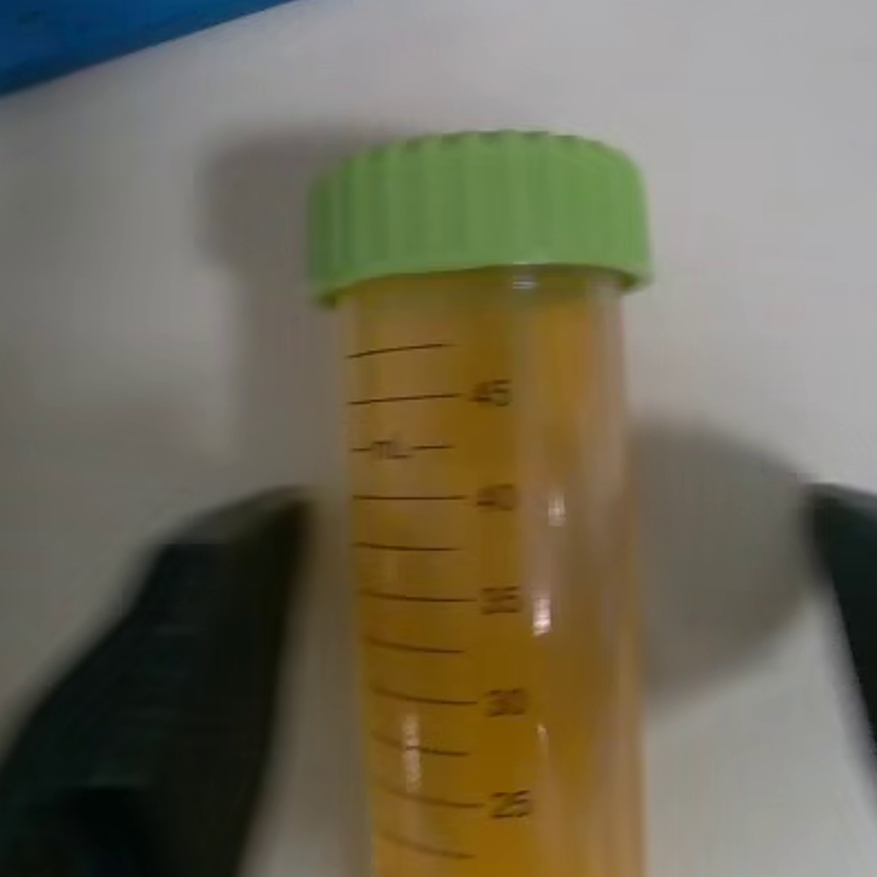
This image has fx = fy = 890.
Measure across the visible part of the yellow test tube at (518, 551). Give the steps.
Actual size ≈ 2.9 cm
Opposite edges: (354, 551), (629, 551)
Size in the image = 629 − 354 = 275 px
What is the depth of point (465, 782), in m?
0.088
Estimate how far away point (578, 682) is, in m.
0.090
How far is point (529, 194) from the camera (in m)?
0.085
